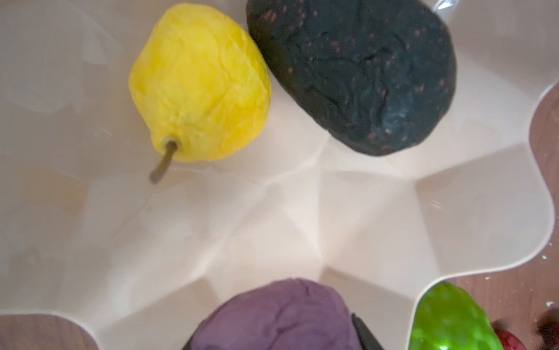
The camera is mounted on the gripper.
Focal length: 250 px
the point at [111, 286] camera distance (centimeters): 11.0
d(the point at [111, 286], the point at [224, 68]) (centimeters): 10.0
the point at [435, 118] depth (from camera) (centimeters): 9.5
the point at [7, 298] depth (from camera) (centimeters): 9.0
the point at [224, 68] camera distance (centimeters): 9.1
more remote of the point at [337, 164] and the point at [116, 327]: point at [337, 164]
the point at [337, 164] to the point at [419, 292] straight line (centimeters): 7.6
the point at [419, 292] z-depth (centimeters): 12.5
